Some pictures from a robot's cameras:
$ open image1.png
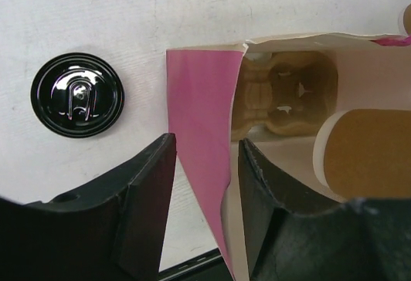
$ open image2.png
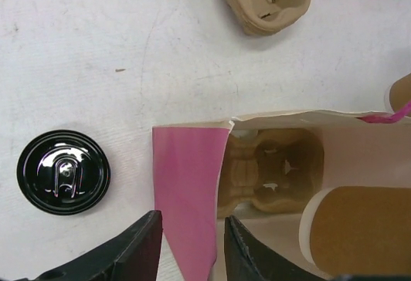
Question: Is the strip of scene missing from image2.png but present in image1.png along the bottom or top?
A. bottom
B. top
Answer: A

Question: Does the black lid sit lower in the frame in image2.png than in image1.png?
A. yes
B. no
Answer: A

